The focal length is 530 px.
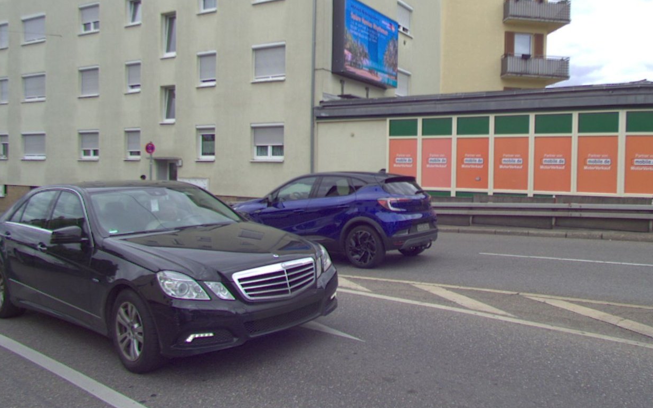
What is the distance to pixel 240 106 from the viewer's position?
67.2ft

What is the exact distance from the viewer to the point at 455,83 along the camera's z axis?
26.9 m

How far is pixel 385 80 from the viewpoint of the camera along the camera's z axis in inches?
820

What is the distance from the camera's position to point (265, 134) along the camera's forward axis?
2011 centimetres

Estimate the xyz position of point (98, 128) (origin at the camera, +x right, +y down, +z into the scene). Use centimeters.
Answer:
(-1041, -342, 2560)

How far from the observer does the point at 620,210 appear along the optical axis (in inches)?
442

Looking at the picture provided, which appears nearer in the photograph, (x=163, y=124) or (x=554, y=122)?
(x=554, y=122)

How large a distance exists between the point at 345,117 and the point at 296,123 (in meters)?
2.11

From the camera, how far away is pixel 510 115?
14551mm

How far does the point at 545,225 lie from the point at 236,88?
12964 millimetres

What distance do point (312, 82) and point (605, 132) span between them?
32.0 feet

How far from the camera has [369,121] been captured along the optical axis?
1730 centimetres

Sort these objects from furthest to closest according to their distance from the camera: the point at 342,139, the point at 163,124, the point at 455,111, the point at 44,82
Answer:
the point at 44,82 → the point at 163,124 → the point at 342,139 → the point at 455,111

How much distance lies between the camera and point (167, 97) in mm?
23443

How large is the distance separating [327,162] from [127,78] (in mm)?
11599

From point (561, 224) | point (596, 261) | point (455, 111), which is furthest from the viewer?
point (455, 111)

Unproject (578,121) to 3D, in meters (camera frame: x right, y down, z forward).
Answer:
(6.84, -2.17, 13.52)

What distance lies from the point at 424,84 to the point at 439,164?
34.5ft

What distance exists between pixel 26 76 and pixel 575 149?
89.9 feet

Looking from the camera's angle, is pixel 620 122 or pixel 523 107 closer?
pixel 620 122

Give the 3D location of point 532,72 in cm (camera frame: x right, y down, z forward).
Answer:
(1080, -670, 2624)

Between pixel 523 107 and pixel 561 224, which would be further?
pixel 523 107

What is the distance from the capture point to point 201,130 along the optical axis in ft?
72.0
